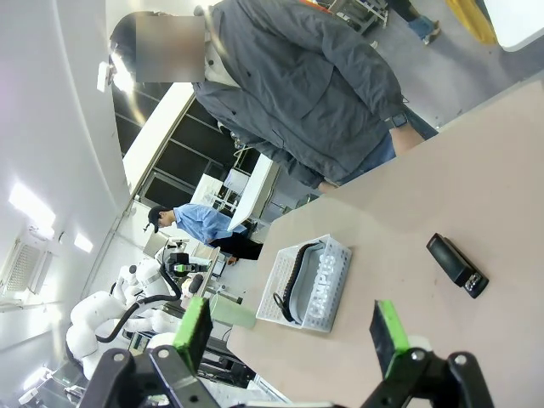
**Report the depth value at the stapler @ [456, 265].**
35.1cm

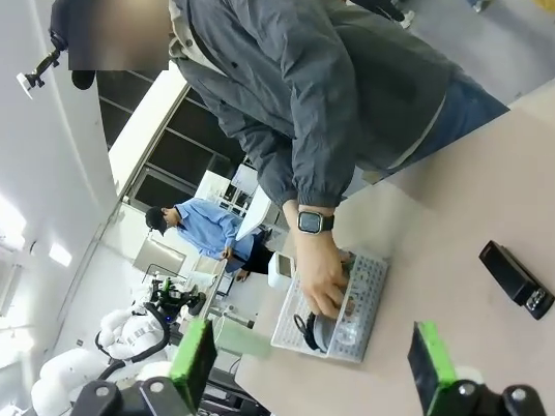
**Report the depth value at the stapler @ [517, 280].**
34.0cm

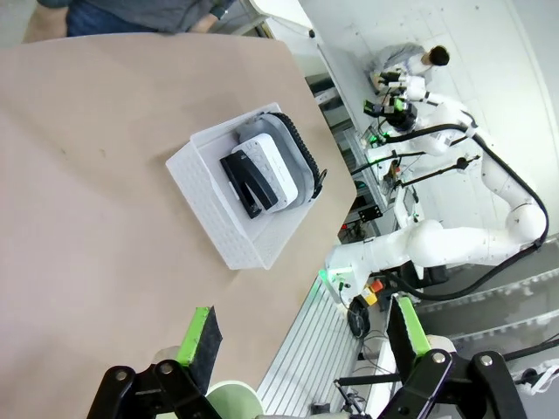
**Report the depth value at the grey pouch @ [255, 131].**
55.7cm

